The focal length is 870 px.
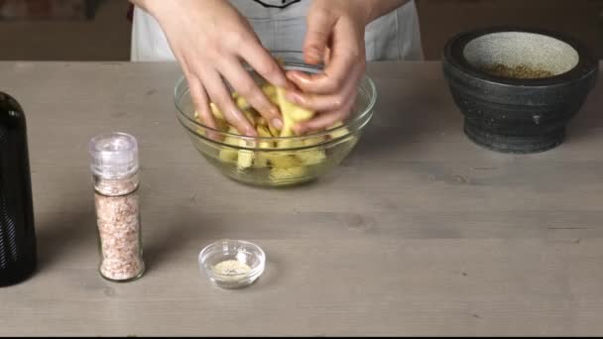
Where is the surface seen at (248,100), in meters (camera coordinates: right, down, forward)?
(-0.06, -0.08, 1.05)

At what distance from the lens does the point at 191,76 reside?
3.62 ft

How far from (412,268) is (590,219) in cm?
25

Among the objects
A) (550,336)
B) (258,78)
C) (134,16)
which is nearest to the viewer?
(550,336)

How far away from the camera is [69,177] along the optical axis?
1.11 m

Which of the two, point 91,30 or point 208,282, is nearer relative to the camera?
point 208,282

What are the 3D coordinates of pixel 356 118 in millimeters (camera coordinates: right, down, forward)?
(68, -63, 1077)

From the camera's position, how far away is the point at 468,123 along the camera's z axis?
122cm

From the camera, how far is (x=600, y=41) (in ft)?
10.8

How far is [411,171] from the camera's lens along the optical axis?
115 cm

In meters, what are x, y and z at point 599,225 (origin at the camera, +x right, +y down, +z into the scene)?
(0.36, 0.07, 1.04)

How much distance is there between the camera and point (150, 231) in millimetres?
1015

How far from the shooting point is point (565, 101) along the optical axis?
1.14 m

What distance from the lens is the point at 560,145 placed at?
1.22m

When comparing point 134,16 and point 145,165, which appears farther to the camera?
point 134,16

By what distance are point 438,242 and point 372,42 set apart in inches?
24.2

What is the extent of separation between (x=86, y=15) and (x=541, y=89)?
2683 millimetres

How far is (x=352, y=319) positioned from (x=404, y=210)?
0.22 meters

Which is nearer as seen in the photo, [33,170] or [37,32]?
[33,170]

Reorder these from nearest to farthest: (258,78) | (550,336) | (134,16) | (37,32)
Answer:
(550,336) → (258,78) → (134,16) → (37,32)

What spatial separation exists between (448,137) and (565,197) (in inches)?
8.1

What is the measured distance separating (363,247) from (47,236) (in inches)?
14.4

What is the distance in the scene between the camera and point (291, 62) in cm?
128
